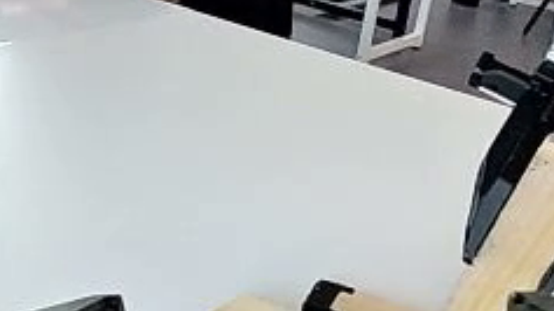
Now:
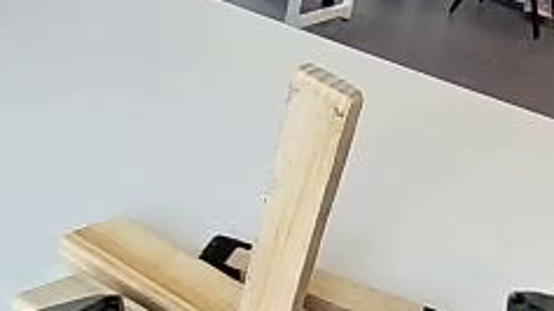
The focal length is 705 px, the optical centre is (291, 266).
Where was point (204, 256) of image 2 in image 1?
[312, 305]
